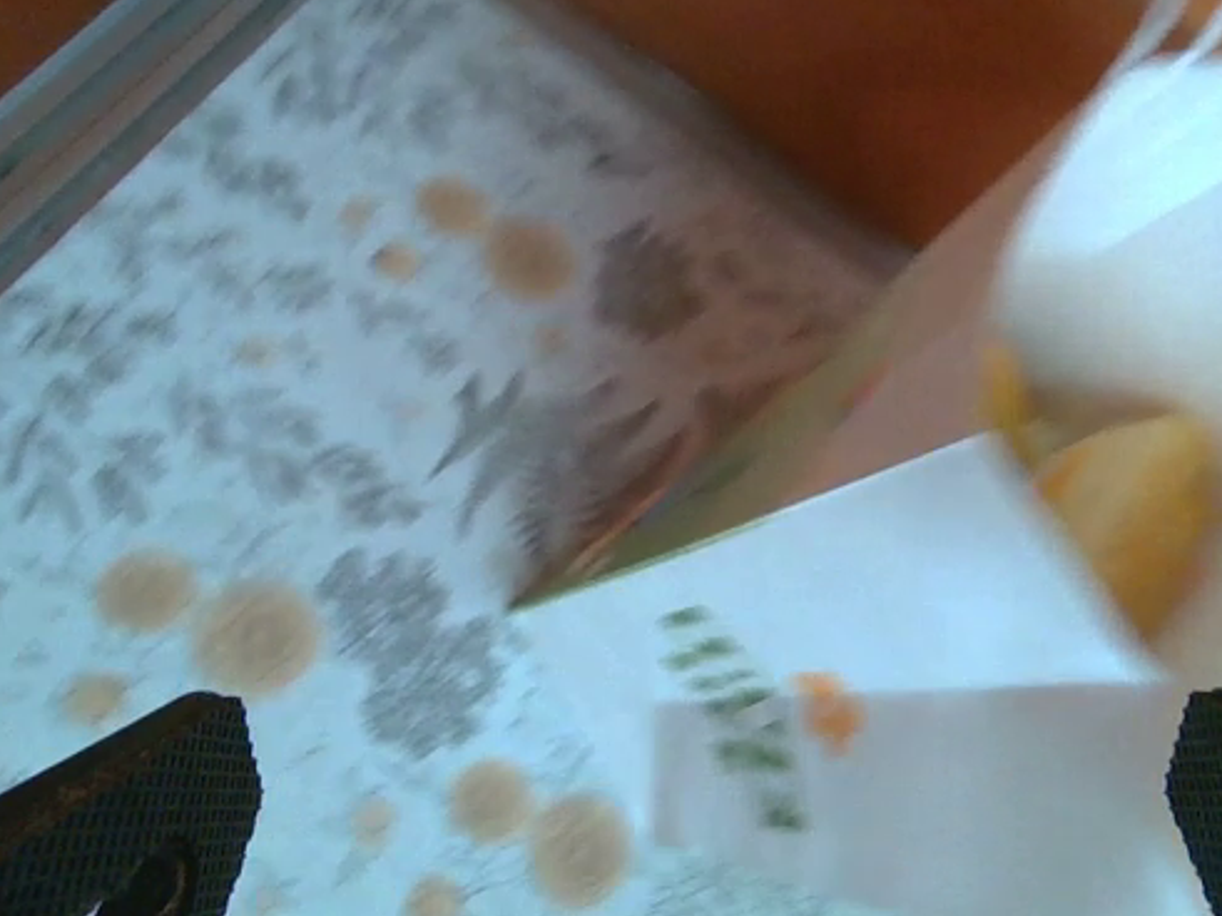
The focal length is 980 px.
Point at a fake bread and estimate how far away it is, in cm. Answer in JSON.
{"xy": [1136, 501], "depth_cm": 33.5}
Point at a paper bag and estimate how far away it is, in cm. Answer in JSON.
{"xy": [944, 658], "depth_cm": 20.7}
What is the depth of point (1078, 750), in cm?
18.0
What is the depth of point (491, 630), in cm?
38.6
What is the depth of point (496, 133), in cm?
45.7
